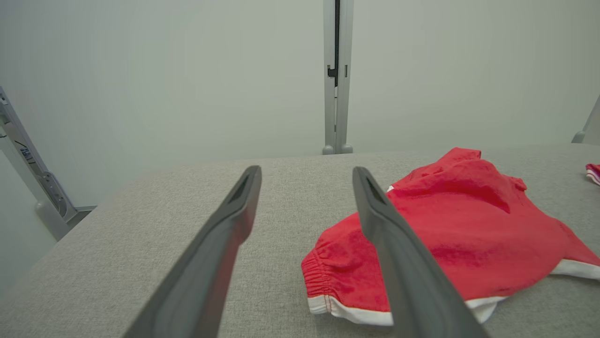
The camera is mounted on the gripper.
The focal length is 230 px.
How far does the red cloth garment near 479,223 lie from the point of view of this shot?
The depth is 225 mm.
